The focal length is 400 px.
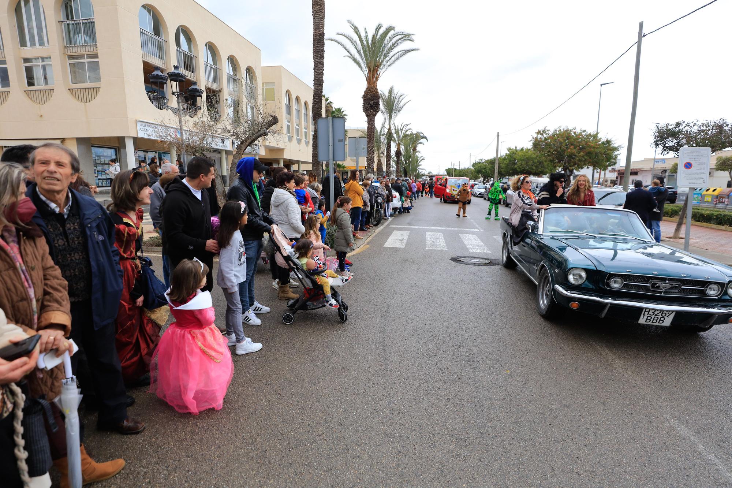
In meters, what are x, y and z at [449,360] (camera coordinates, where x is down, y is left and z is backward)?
(1.19, -0.86, -4.09)

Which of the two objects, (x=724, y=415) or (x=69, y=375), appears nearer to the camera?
(x=69, y=375)

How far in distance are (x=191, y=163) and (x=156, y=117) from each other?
22.8 meters

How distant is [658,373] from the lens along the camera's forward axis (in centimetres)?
388

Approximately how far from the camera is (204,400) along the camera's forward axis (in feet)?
10.2

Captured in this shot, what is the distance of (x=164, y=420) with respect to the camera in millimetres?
3016

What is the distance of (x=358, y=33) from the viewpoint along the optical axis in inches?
853

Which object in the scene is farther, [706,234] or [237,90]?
[237,90]

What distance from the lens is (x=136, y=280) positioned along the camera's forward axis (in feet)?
10.7

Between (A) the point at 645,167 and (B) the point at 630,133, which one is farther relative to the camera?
(A) the point at 645,167

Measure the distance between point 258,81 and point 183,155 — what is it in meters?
24.3

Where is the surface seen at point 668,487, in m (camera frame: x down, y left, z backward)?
(1.48, -1.84, -2.45)

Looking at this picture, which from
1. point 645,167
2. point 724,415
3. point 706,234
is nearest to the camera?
point 724,415

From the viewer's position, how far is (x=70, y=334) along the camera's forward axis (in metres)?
2.46

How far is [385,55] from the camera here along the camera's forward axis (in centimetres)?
2259

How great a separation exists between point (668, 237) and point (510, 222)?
9.39 metres

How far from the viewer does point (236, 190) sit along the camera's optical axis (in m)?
4.74

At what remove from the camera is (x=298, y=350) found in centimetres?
426

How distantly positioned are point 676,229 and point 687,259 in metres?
10.2

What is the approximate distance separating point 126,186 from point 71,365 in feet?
5.06

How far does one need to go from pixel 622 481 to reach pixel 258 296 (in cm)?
492

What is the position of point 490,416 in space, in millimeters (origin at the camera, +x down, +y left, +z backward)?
(1347, -979, -3148)

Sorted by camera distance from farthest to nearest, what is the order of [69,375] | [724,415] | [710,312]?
[710,312], [724,415], [69,375]
